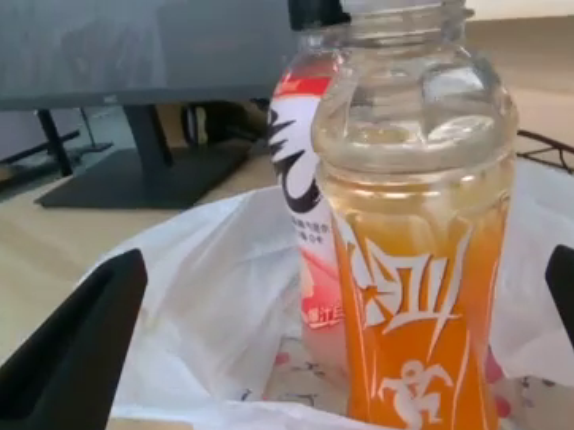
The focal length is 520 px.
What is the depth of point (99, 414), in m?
0.096
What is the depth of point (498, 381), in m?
0.299
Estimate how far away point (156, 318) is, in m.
0.326
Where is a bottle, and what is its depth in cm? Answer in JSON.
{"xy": [417, 116], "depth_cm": 15.5}
